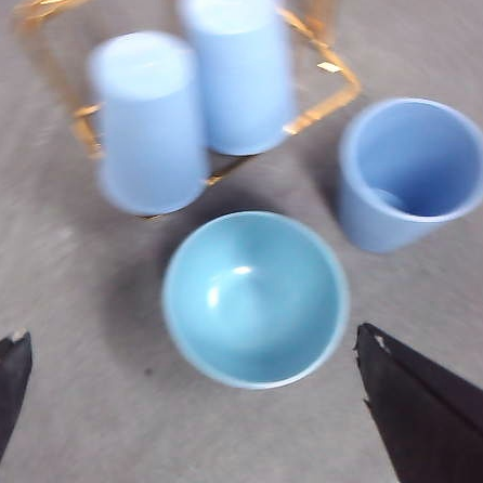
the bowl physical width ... 12 cm.
